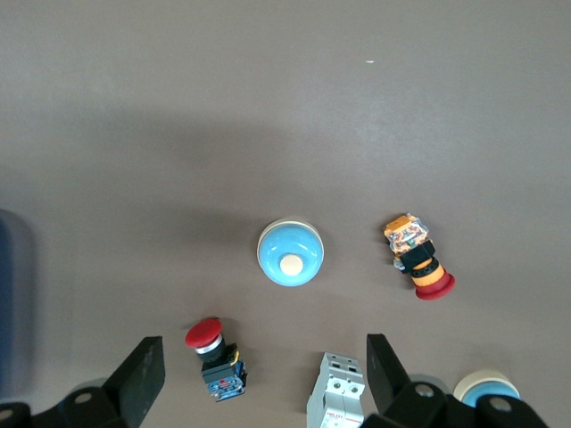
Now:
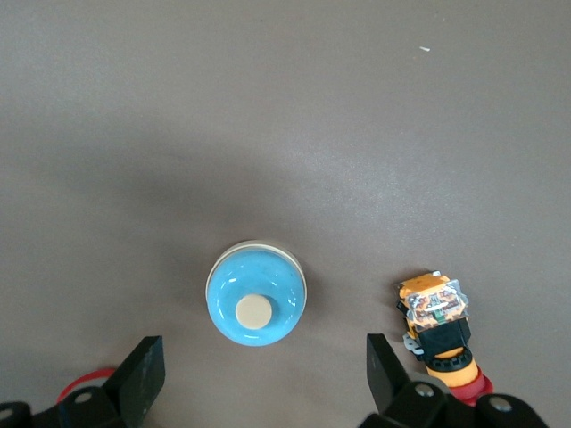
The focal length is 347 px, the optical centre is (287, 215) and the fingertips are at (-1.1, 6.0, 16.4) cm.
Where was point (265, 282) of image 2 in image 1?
[295, 246]
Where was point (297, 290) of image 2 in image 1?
[316, 245]
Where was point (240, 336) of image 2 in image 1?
[285, 281]
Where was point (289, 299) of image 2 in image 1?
[312, 252]
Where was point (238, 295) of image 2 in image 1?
[279, 256]
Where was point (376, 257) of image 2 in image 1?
[365, 212]
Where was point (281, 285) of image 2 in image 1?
[305, 245]
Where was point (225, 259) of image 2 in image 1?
[266, 235]
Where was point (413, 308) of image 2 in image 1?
[393, 241]
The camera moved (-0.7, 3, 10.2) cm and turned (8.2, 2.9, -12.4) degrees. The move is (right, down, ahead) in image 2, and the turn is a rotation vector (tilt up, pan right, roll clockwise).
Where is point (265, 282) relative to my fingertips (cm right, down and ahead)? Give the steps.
Match in image 1: (295, 246)
Lens distortion: small, but the parallax is too slight for a reliable depth
Depth ≈ 19.2 cm
Right of the camera = (x - centre x) × depth / focal length = (265 - 287) × 19.2 / 347 = -1.2 cm
Down from the camera = (y - centre y) × depth / focal length = (282 - 215) × 19.2 / 347 = 3.7 cm
From the fingertips = (right, down, depth) - fingertips = (-1.2, 3.7, 19.2) - (-1.1, 6.0, 16.4) = (-0.1, -2.3, 2.8) cm
Is that point where the fingertips would close? no
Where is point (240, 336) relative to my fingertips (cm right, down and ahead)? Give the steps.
Match in image 1: (285, 281)
Lens distortion: small
With the camera's turn undone = (285, 281) rotated by (-8.2, -2.9, 12.4) degrees = (247, 330)
Disparity in x = 247 - 240 = 7 px, too small to triangulate
Depth ≈ 19.6 cm
Right of the camera = (x - centre x) × depth / focal length = (240 - 287) × 19.6 / 347 = -2.7 cm
Down from the camera = (y - centre y) × depth / focal length = (336 - 215) × 19.6 / 347 = 6.8 cm
From the fingertips = (right, down, depth) - fingertips = (-2.7, 6.8, 19.6) - (-1.1, 6.0, 16.4) = (-1.6, 0.8, 3.2) cm
Is that point where the fingertips would close? no
